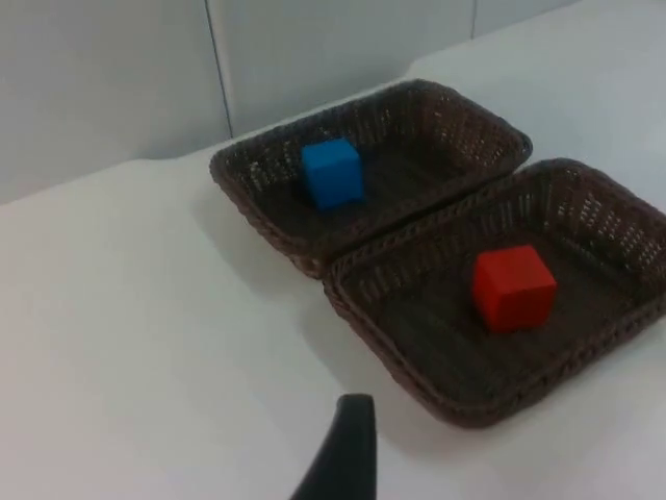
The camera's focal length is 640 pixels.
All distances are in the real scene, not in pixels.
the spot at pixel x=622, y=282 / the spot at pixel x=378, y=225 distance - 224 mm
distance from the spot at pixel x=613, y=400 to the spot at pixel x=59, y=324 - 476 mm
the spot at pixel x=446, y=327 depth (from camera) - 542 mm
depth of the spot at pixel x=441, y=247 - 578 mm
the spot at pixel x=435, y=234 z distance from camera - 570 mm
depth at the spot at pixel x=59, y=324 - 584 mm
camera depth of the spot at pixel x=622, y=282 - 572 mm
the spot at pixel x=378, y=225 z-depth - 557 mm
